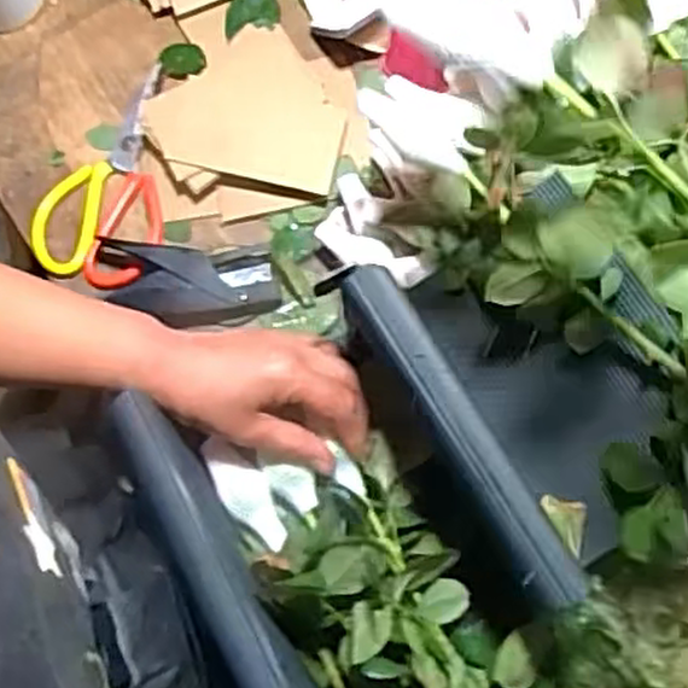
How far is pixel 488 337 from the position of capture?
0.616m

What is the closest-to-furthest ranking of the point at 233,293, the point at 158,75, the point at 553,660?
the point at 553,660 → the point at 233,293 → the point at 158,75

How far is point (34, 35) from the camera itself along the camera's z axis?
801mm

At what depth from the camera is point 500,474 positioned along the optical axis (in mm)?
501

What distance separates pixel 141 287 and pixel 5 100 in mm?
242

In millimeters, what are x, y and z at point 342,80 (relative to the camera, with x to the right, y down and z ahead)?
(-2, -236, 779)

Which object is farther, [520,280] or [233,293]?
[233,293]

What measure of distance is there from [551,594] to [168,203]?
43.9 cm

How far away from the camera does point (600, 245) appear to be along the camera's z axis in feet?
1.417

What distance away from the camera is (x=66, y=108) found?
0.778 m

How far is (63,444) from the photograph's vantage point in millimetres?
548

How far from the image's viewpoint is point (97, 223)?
29.38 inches

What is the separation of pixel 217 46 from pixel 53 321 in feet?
1.179

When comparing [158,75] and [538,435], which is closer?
[538,435]

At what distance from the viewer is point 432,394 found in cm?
51.0

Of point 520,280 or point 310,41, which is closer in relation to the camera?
point 520,280

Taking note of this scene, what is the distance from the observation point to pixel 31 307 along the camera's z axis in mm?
525

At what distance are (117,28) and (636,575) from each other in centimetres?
62.4

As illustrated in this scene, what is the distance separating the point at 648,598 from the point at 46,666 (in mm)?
418

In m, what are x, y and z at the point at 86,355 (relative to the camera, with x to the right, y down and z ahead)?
(-0.155, 0.006, 0.534)

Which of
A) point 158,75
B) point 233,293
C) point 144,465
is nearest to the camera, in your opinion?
point 144,465

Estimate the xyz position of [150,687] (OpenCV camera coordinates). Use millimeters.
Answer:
(-99, 172, 471)

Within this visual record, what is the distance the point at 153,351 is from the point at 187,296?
15.6 centimetres
